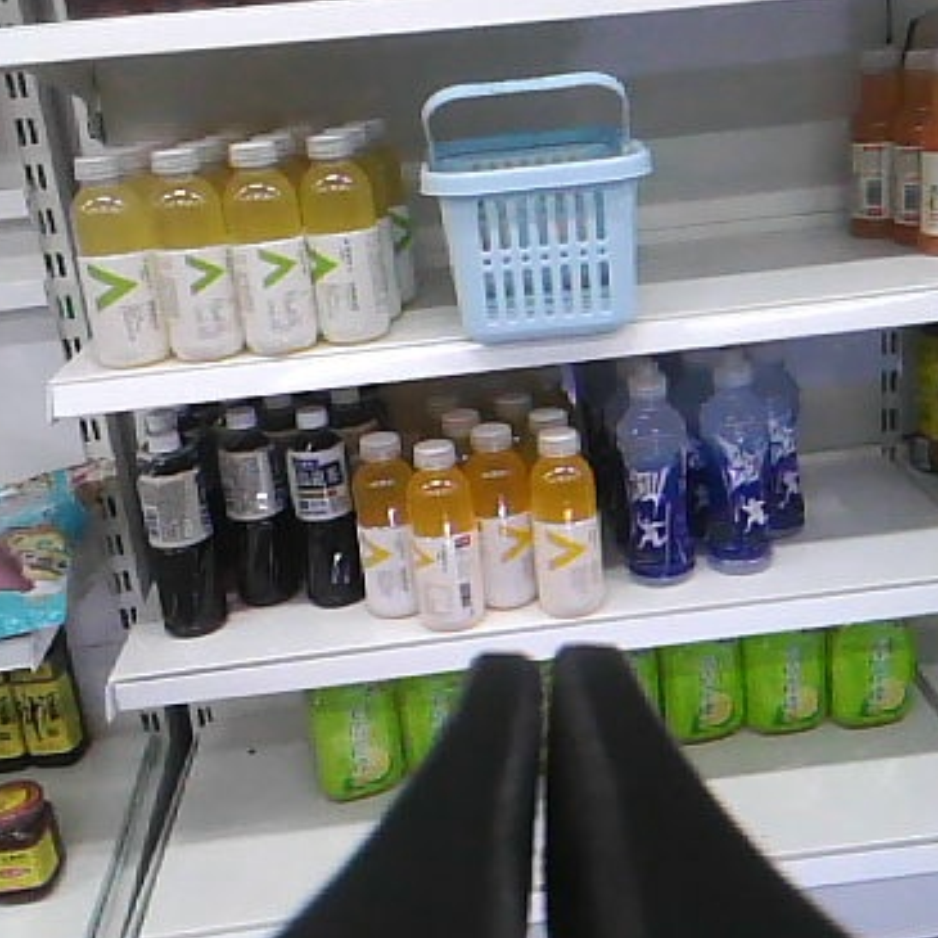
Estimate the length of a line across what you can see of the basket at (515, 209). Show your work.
Actual size ≈ 16.3 cm
Endpoints: (443, 216), (634, 198)
Apparent size = √((634 − 443)² + (216 − 198)²) = 192 px
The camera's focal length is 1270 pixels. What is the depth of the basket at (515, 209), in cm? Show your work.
Depth = focal length × actual size / apparent size = 1270 × 16.3 / 192 = 107.8 cm
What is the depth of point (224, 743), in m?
1.404
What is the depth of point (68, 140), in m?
1.403
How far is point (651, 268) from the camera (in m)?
1.341
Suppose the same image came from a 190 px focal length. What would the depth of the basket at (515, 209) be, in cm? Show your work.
Depth = focal length × actual size / apparent size = 190 × 16.3 / 192 = 16.1 cm
